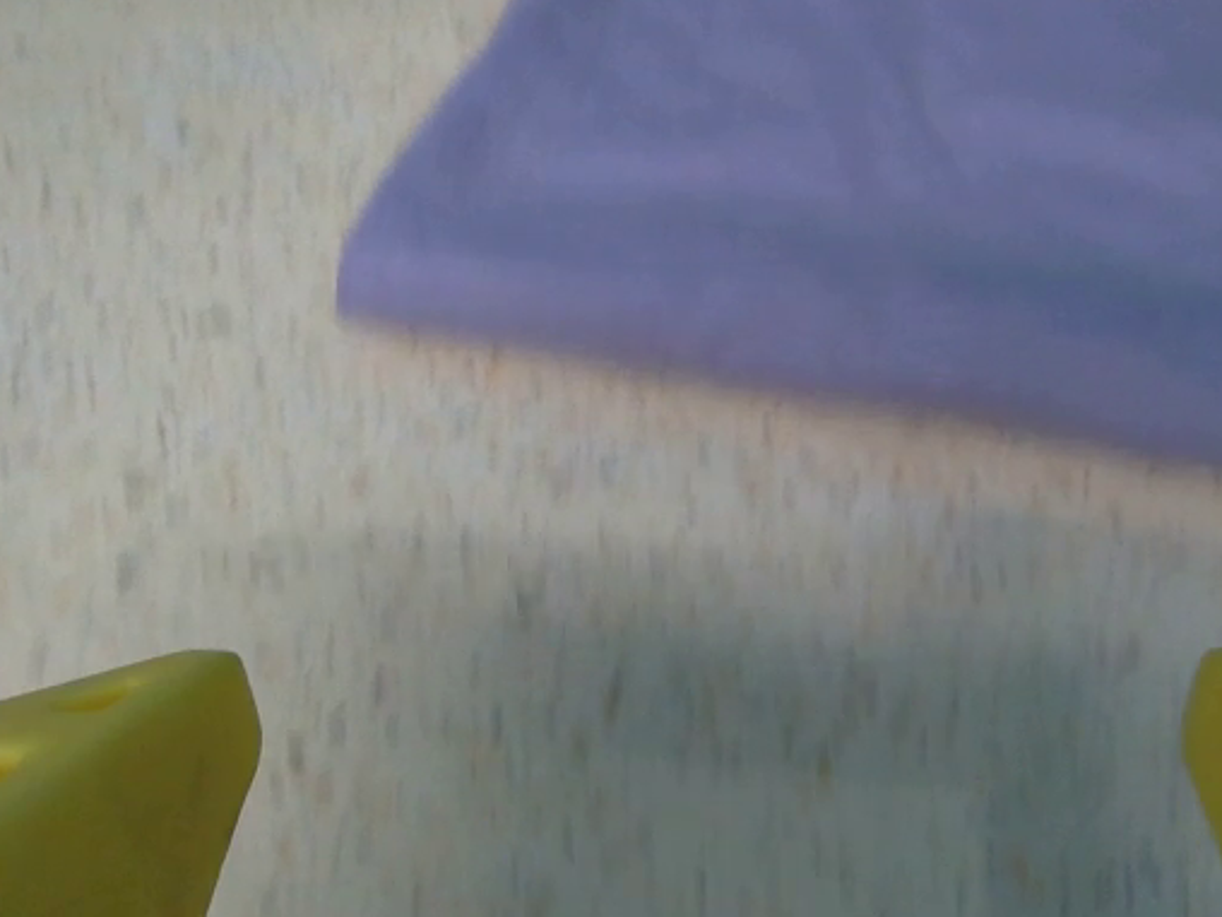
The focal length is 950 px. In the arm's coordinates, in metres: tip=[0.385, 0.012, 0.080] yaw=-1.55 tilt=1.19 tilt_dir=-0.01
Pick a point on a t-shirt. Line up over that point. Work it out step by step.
T-shirt: at (941, 172)
Spot straight below the gripper: (685, 874)
Offset right in the picture ≈ 0.065 m
Offset up in the picture ≈ 0.165 m
Picture right, in the arm's axes = (cos(yaw), sin(yaw)) = (cos(-1.55), sin(-1.55)) = (0.021, -1.000)
Picture up, in the arm's axes = (-sin(yaw), cos(yaw)) = (1.000, 0.021)
Move = offset right * picture right + offset up * picture up = 0.065 * (0.021, -1.000) + 0.165 * (1.000, 0.021) = (0.166, -0.062) m
Goal = tip + move = (0.385, 0.012) + (0.166, -0.062) = (0.551, -0.050) m
Length of the move = sqrt(0.166^2 + (-0.062)^2) = 0.177 m
Lined up before the move (within 0.02 m)? 0.177 >= 0.02, so no
